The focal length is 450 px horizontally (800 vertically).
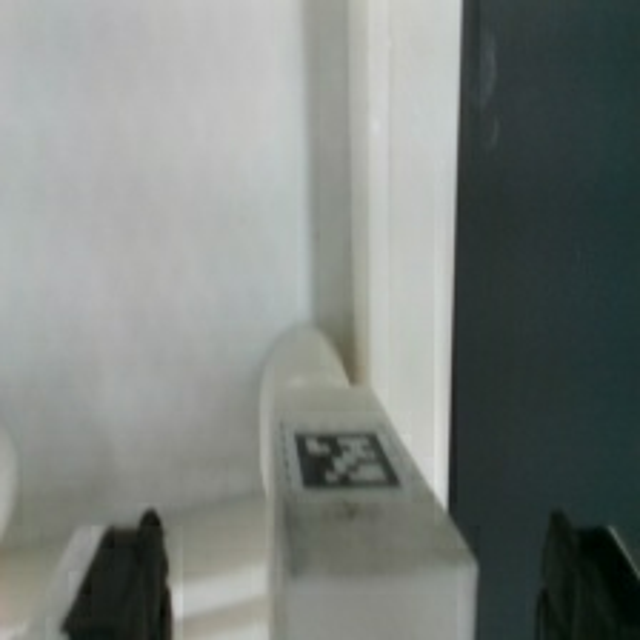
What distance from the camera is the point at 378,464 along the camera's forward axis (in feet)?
0.31

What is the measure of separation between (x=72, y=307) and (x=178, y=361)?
0.03 meters

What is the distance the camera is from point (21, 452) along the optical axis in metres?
0.15

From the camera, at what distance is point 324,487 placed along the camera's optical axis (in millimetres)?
89

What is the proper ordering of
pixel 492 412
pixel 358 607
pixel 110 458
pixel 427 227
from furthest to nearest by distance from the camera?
1. pixel 492 412
2. pixel 110 458
3. pixel 427 227
4. pixel 358 607

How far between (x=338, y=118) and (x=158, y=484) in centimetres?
9.7

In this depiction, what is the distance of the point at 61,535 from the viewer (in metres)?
0.16

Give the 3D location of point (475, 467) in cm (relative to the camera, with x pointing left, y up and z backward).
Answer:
(-6.3, -3.6, -18.9)

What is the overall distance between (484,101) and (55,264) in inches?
5.82

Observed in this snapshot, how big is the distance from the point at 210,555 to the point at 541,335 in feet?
0.45

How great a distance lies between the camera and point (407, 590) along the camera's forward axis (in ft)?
0.24

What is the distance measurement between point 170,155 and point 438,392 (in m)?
0.10

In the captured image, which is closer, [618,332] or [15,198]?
[15,198]

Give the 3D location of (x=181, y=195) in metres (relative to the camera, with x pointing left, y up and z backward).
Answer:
(0.047, 0.022, -0.148)

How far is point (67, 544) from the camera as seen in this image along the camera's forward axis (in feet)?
0.52

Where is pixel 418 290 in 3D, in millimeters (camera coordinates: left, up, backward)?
(-29, 4, -141)

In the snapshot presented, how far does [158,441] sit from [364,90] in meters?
0.10

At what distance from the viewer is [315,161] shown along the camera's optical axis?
15.4cm

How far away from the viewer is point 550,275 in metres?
0.18

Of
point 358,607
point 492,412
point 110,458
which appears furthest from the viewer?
point 492,412

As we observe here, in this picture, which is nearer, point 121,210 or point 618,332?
point 121,210

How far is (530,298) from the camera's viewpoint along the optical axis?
18.0 centimetres

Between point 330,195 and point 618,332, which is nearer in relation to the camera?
point 330,195
